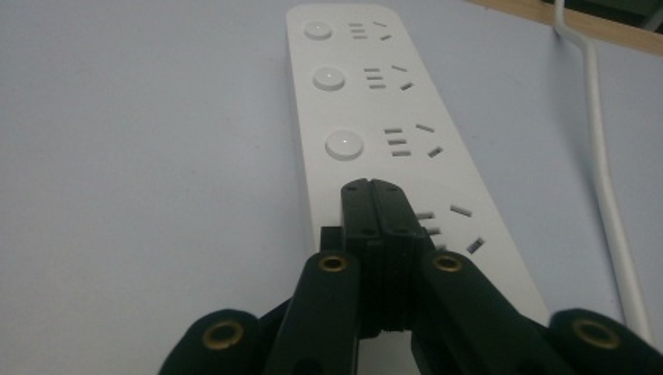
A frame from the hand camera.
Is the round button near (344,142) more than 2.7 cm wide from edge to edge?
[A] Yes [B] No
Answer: [B]
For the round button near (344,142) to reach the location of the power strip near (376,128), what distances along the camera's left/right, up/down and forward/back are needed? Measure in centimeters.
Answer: 1.4 cm right, 0.7 cm up and 0.9 cm forward.
